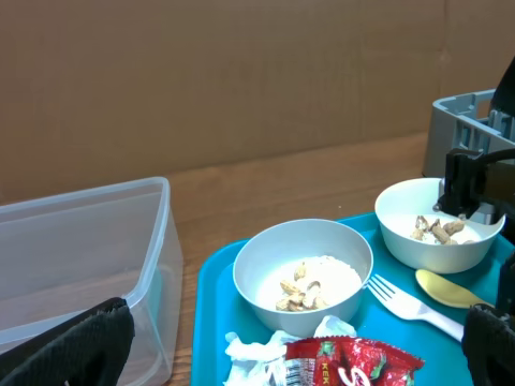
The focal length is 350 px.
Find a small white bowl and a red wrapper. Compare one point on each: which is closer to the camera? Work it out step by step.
Small white bowl: pixel (299, 239), depth ≈ 35.6 cm
Red wrapper: pixel (335, 360), depth ≈ 19.3 cm
Depths: 19.3 < 35.6
Closer to the camera: red wrapper
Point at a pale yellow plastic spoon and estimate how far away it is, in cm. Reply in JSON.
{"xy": [444, 291], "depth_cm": 30.4}
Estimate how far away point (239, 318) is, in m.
0.310
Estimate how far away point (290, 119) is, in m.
0.598
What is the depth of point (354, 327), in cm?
28.9
